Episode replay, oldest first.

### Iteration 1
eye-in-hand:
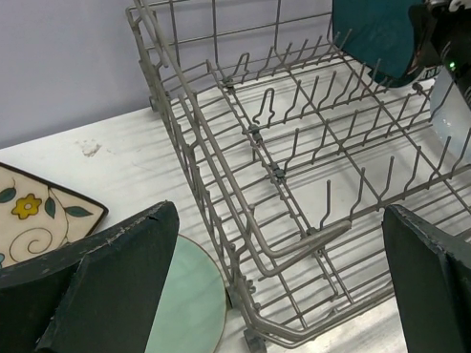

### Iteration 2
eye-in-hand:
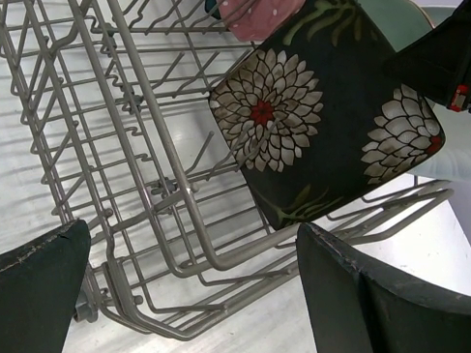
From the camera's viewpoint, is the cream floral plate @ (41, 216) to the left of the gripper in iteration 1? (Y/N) Y
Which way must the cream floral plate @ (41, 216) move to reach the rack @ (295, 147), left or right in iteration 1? Right
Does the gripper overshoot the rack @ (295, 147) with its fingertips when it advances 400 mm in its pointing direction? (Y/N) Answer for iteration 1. Y
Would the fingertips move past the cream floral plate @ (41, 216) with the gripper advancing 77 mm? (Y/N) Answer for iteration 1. N
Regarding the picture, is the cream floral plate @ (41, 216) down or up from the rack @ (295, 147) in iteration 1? Down
